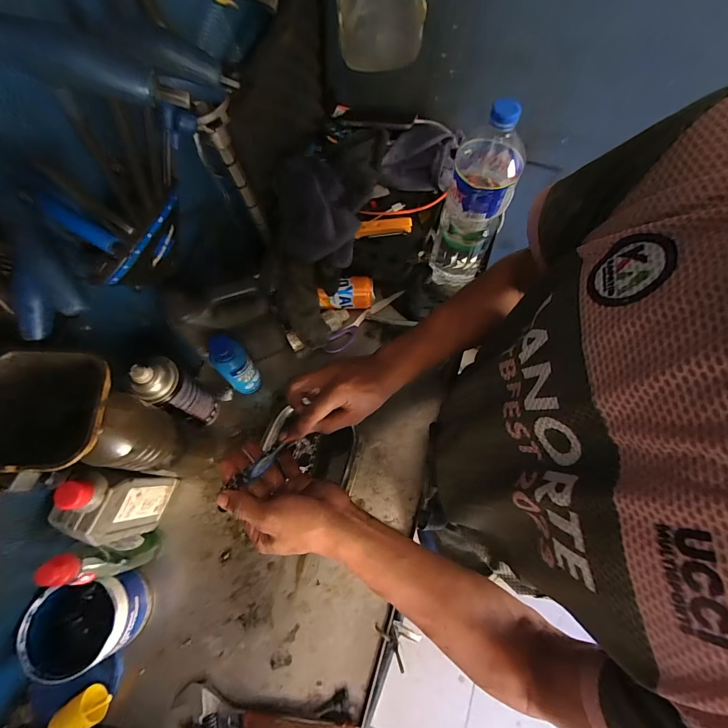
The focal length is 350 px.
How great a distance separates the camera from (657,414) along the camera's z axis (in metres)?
0.187

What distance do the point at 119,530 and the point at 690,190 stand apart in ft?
2.035

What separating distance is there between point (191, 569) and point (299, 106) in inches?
32.06

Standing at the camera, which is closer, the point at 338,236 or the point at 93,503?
the point at 93,503

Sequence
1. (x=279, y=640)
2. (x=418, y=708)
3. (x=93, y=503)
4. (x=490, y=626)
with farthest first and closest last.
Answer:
(x=418, y=708)
(x=279, y=640)
(x=93, y=503)
(x=490, y=626)

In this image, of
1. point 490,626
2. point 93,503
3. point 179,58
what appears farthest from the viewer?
point 93,503

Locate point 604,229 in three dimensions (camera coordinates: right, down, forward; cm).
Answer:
(16.6, -9.3, 24.0)

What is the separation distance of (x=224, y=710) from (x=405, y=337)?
0.536m

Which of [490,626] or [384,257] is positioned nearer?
[490,626]

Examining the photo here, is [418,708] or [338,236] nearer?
[338,236]

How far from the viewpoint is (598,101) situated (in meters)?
0.634

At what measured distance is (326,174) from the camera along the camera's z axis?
595 mm

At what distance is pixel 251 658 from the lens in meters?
0.474

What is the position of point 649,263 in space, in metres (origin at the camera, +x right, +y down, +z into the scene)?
(0.168, -0.059, 0.205)

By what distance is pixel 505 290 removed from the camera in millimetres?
432

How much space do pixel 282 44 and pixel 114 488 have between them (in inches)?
24.61

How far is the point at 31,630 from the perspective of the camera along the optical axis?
0.423 meters

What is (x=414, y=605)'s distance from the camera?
0.329 meters

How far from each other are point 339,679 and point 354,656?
0.108 feet

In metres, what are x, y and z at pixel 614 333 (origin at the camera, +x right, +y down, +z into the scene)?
(0.151, -0.019, 0.210)

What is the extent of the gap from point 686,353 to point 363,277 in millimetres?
493

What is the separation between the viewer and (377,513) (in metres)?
0.536

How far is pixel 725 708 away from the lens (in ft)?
0.521
